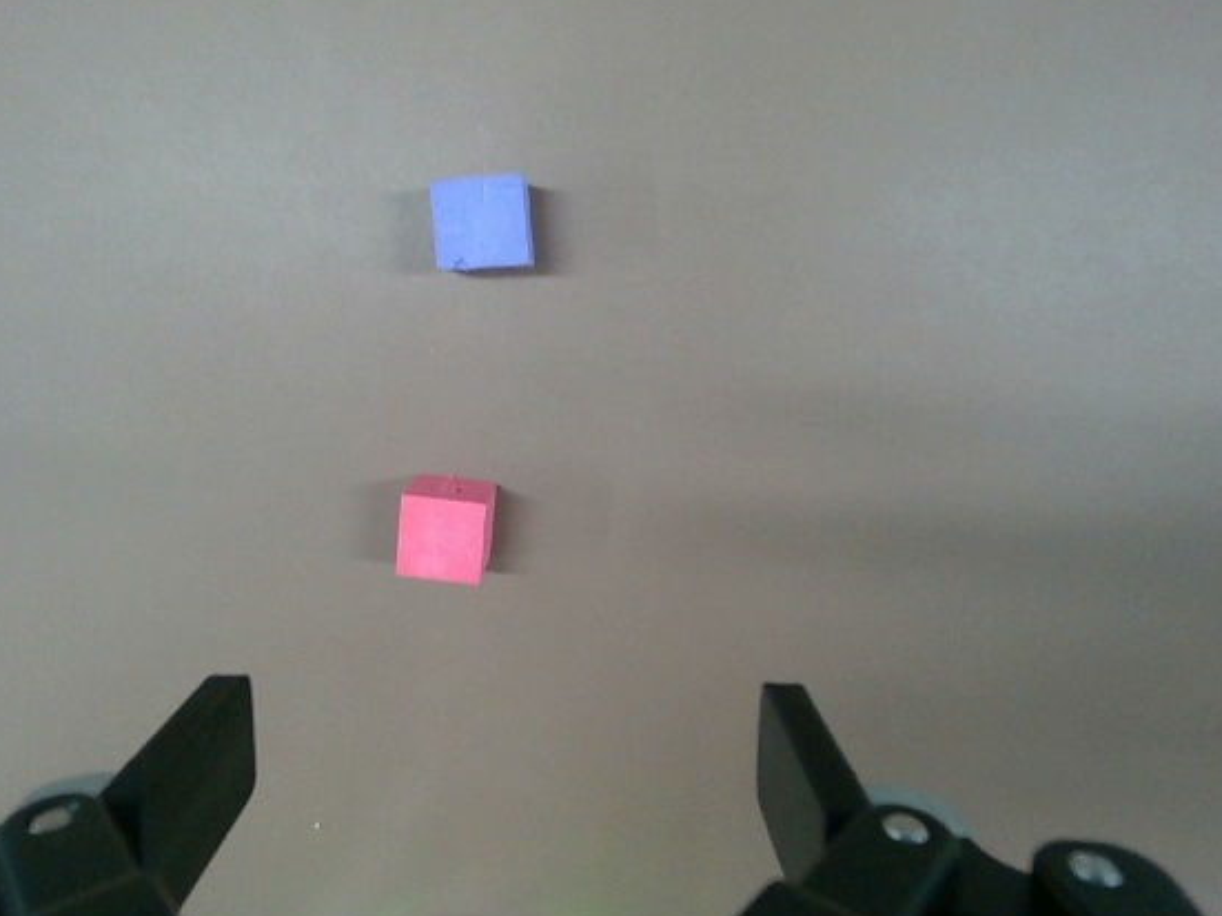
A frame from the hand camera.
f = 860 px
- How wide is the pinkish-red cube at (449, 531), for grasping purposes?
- 6.6 centimetres
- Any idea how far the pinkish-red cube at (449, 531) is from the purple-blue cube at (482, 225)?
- 21.0 centimetres
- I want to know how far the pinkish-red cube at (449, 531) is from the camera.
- 59.8 centimetres
